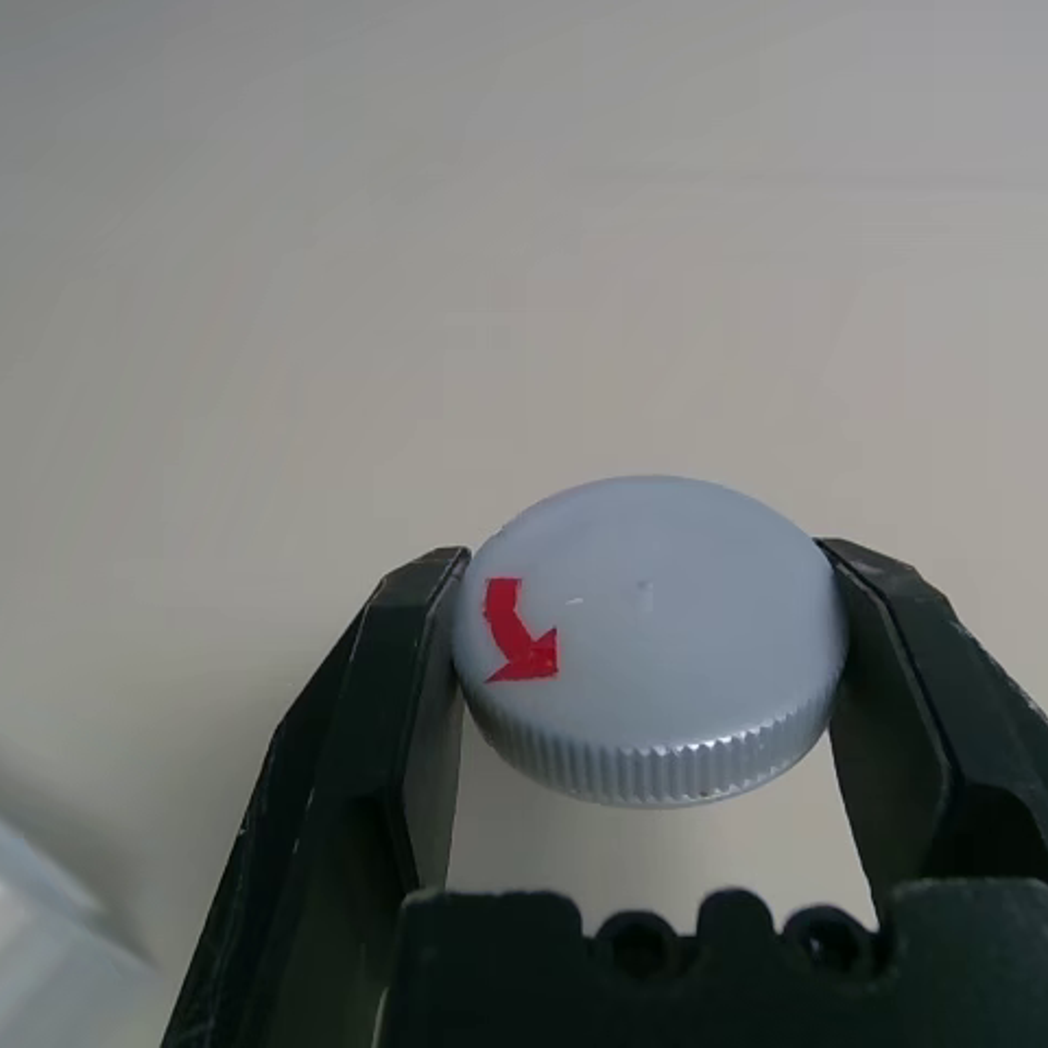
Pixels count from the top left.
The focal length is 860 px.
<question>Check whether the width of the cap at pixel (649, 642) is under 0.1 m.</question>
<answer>yes</answer>
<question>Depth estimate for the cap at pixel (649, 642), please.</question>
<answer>It's roughly 10.2 cm from the lens.</answer>
